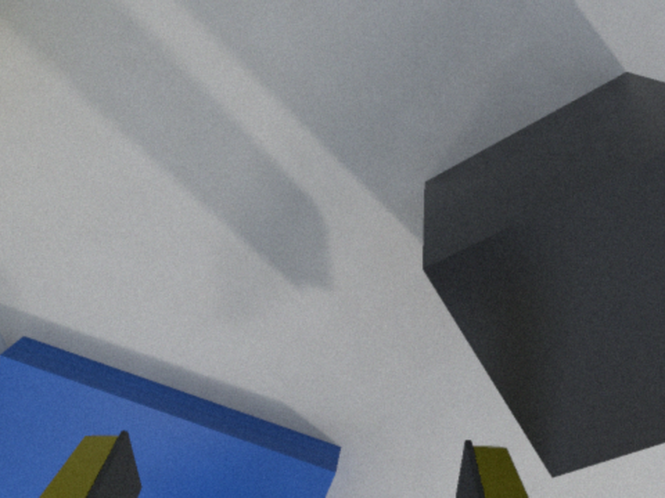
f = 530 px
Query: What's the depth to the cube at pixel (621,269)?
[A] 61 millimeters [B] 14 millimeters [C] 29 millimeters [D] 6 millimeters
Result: A
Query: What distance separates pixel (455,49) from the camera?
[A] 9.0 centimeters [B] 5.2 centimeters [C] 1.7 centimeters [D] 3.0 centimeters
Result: A
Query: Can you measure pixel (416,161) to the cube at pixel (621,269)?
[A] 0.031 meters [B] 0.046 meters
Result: B
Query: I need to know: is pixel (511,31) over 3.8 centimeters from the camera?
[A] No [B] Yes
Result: B
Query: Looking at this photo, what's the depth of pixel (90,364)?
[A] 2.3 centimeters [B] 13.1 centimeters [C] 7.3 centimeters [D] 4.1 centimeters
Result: B
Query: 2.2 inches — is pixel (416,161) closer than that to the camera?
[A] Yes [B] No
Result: B
